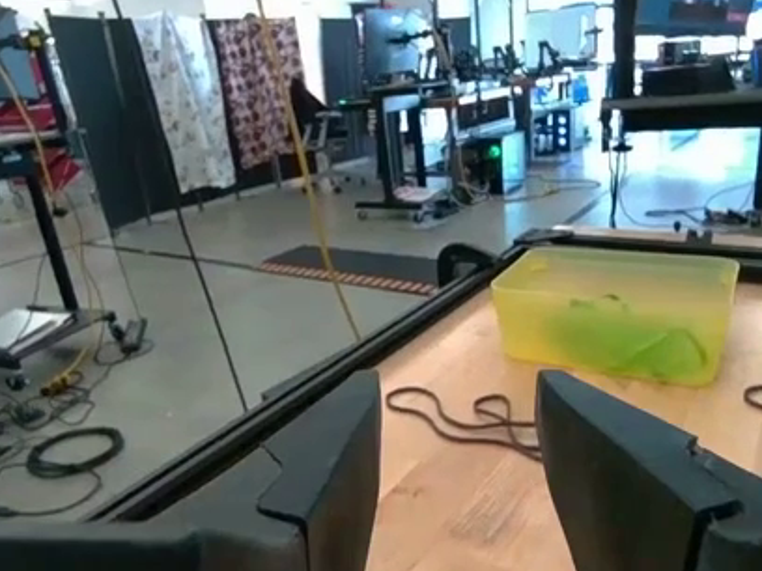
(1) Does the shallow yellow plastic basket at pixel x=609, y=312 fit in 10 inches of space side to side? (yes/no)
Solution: yes
